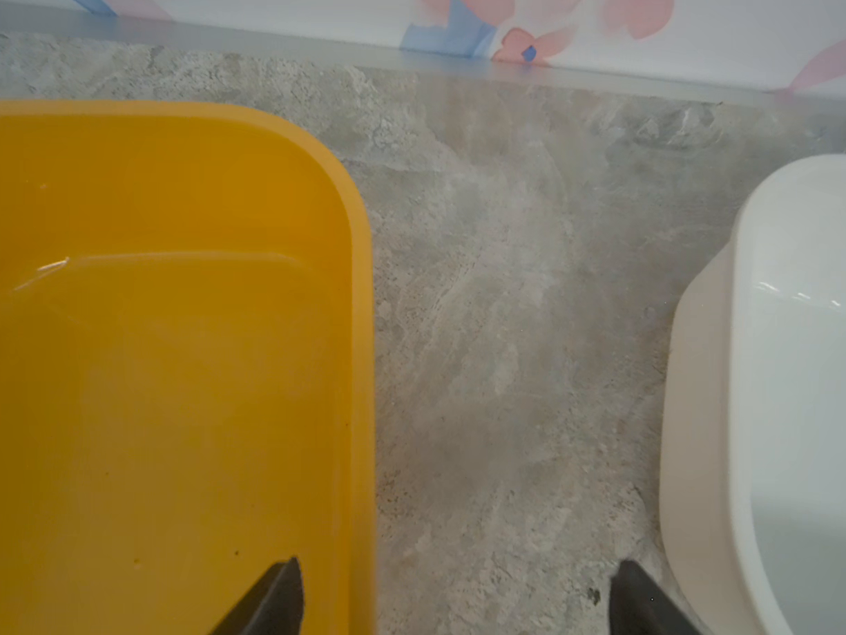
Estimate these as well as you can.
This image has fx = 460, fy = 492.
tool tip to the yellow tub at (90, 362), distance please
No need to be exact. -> The distance from the fingertips to the yellow tub at (90, 362) is 16 centimeters.
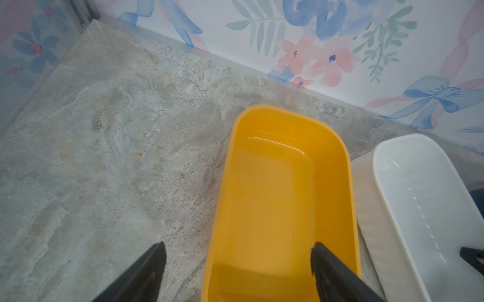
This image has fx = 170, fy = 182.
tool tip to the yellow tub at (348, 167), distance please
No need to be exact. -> The distance from the fingertips to the yellow tub at (348, 167) is 20 centimeters.
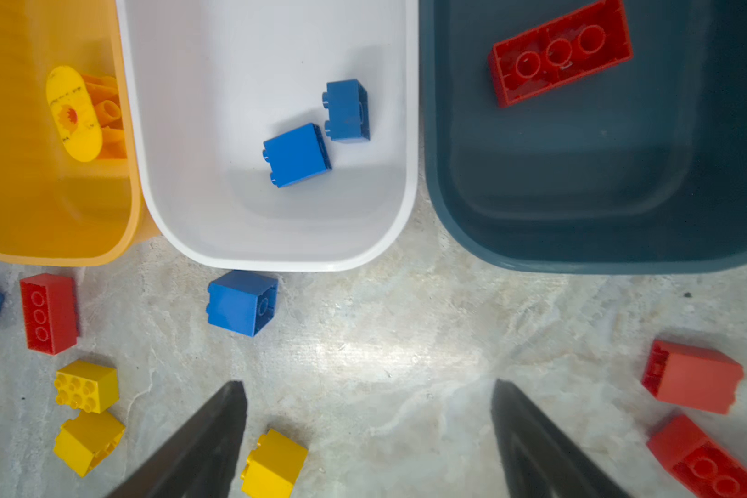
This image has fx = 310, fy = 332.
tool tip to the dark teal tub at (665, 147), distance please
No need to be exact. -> The distance from the fingertips to the dark teal tub at (665, 147) is 22 centimeters.
